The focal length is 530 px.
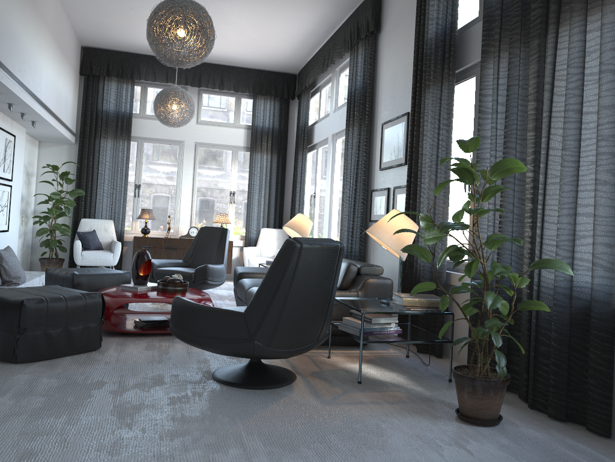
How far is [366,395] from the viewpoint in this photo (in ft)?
9.20

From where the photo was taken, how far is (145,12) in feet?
20.7

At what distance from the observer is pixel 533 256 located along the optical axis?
9.35 ft

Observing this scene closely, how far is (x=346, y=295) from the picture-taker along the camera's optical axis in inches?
148

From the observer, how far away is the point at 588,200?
2568mm

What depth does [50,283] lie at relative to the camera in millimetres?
4759

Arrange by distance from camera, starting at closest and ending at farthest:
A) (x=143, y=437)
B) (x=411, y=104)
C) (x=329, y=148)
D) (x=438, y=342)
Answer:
(x=143, y=437), (x=438, y=342), (x=411, y=104), (x=329, y=148)

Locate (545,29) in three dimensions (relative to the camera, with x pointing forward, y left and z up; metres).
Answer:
(2.89, -1.29, 0.98)

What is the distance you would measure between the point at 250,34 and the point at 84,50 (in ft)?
8.56

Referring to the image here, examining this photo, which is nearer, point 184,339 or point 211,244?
point 184,339

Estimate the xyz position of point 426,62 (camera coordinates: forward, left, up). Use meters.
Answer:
(4.22, -0.94, 1.17)

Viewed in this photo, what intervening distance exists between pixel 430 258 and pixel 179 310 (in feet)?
4.48

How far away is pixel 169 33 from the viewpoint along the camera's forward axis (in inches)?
149

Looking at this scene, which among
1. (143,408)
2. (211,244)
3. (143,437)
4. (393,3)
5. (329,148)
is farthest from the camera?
(329,148)

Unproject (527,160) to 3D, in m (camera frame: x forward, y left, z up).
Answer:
(2.95, -1.22, 0.27)

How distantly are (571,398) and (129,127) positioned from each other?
22.5 ft

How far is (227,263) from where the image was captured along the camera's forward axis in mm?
7804

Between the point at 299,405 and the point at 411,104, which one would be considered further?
the point at 411,104

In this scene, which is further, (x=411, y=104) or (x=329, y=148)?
(x=329, y=148)

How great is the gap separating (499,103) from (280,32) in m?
4.13

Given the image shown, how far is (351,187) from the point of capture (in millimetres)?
5792

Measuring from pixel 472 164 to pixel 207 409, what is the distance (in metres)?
1.72

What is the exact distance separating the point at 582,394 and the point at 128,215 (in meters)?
6.76
